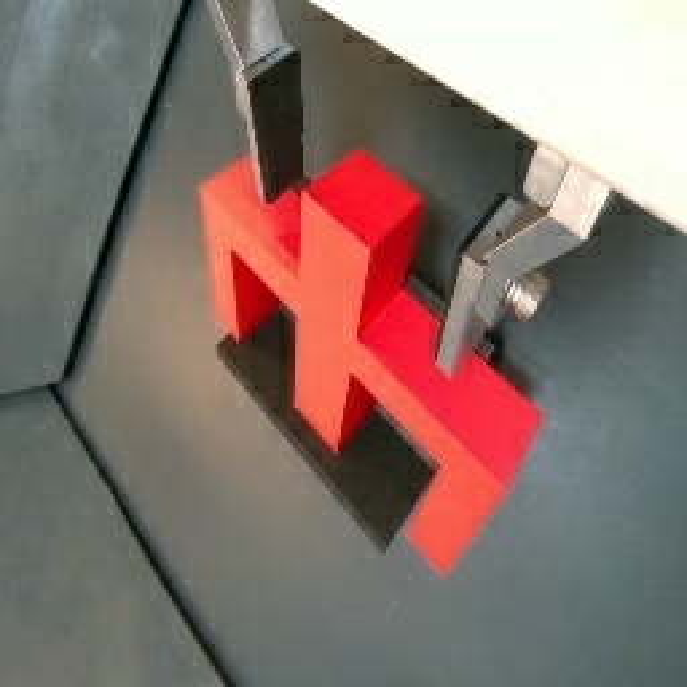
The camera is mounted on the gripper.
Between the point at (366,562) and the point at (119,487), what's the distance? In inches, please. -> 8.2
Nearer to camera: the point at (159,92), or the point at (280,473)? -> point at (280,473)
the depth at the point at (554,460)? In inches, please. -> 7.5
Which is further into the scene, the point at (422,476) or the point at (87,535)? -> point at (87,535)
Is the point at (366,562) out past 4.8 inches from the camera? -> Yes
